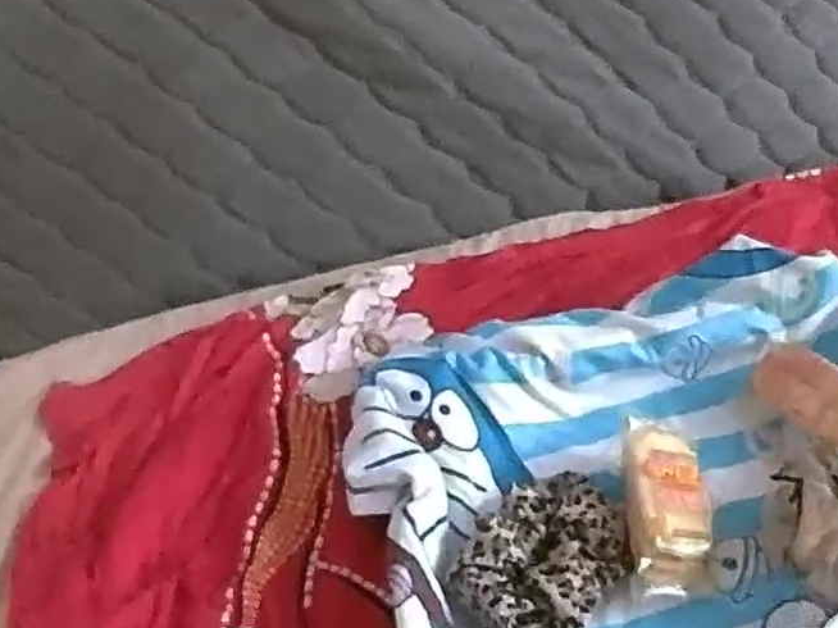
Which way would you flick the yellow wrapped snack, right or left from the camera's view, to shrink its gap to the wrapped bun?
Right.
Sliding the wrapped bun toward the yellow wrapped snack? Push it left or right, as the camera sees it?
Left.
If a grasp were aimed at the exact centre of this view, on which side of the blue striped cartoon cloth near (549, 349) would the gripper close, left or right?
Left.
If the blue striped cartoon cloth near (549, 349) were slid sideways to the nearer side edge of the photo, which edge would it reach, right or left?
Right.
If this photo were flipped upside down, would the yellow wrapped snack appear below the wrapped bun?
No.
